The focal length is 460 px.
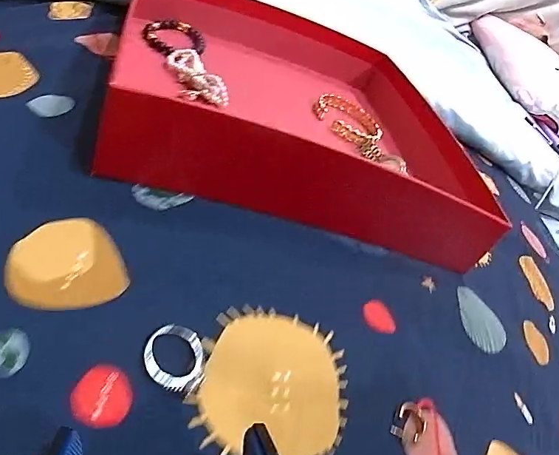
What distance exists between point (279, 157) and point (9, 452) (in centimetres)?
15.9

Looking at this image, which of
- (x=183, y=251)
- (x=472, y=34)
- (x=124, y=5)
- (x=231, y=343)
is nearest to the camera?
(x=231, y=343)

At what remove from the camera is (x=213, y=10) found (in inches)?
14.45

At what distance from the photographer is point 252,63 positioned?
370 mm

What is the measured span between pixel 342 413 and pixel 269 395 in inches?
1.32

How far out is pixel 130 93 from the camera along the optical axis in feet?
0.555

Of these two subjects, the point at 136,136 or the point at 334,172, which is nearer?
the point at 136,136

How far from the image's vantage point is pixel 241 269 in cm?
19.4

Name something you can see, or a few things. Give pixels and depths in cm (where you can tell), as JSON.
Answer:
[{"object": "red box", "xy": [277, 183], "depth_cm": 21.5}, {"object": "gold hoop earring", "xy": [415, 420]}, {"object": "dark bead bracelet", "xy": [169, 35]}, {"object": "silver ring", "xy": [173, 356]}]

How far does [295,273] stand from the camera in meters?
0.209

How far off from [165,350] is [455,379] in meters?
0.154

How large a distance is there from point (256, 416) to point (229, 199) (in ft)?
0.345

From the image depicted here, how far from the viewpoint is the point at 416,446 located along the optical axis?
177 millimetres

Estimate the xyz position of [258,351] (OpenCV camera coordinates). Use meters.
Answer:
(-0.007, 0.047, 0.169)

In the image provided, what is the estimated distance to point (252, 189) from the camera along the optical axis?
215 millimetres

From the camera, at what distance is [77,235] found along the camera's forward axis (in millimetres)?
168

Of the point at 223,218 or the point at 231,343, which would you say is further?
the point at 223,218

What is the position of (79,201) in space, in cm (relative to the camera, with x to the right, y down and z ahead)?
(-8.4, -1.3, 18.0)
